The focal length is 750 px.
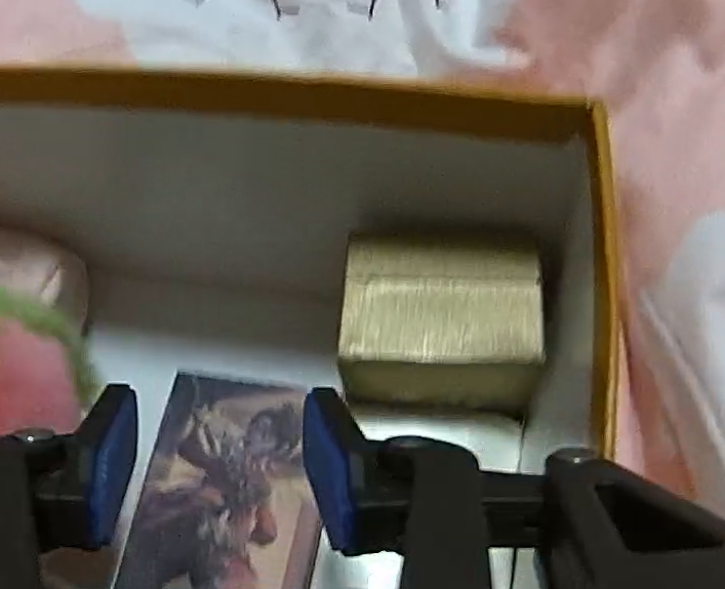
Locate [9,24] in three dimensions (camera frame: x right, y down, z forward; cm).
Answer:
(-18.1, -14.1, 35.3)

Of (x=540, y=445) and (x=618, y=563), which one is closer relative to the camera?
(x=618, y=563)

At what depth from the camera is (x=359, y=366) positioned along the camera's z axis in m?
0.221

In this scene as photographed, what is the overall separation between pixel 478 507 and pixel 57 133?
0.186 meters

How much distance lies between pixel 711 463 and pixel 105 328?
0.702ft

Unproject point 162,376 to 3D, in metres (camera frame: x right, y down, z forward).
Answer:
(-0.071, 0.030, 0.268)

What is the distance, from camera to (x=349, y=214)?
235mm

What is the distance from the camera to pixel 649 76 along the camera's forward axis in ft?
0.890

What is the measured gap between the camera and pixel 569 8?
1.001 ft

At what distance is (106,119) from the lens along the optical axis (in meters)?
0.212

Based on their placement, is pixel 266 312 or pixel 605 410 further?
pixel 266 312

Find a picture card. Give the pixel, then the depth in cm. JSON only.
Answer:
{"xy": [227, 487], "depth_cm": 23.0}

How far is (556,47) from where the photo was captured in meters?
0.313

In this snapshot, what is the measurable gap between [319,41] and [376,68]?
3.1cm

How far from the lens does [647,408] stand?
0.227 m

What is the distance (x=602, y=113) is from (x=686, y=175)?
71mm

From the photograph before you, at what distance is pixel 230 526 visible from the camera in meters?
0.224

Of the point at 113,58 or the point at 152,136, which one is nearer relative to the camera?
the point at 152,136

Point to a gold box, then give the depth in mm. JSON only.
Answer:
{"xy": [442, 318], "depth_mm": 219}
